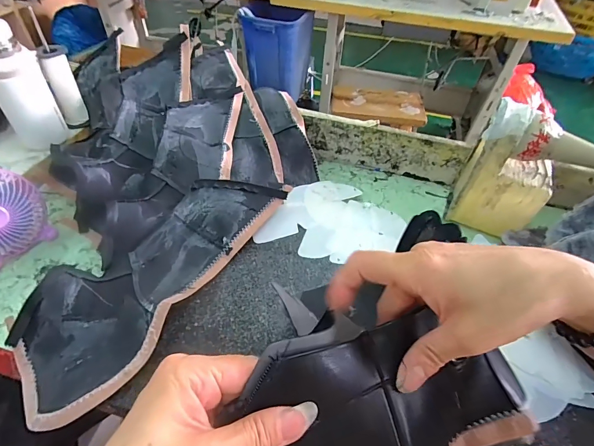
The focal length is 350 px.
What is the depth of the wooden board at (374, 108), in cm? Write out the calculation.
Endpoints: (330, 102), (426, 114)
Actual size ~ 38.8 cm
Apparent size = sqrt((426 - 330)**2 + (114 - 102)**2) = 97 px
Distance from the camera = focal length * actual size / apparent size = 350 * 38.8 / 97 = 140.0 cm
